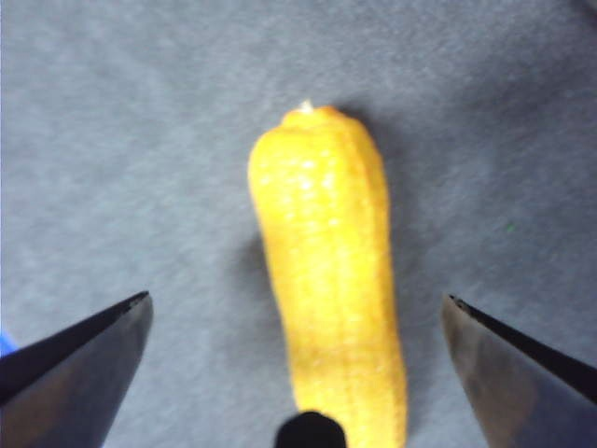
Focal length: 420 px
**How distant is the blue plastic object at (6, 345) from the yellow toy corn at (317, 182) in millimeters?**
~159 mm

